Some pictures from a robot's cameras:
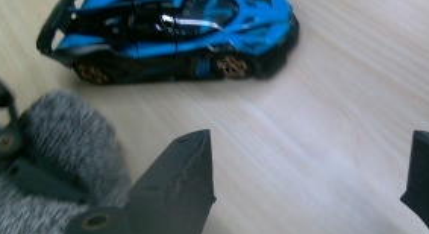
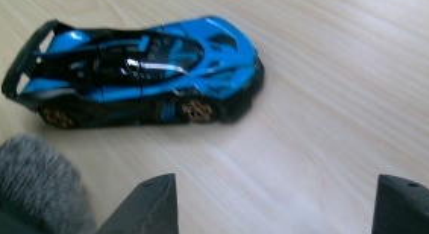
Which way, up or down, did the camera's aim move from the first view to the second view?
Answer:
up
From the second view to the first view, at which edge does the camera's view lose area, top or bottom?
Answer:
top
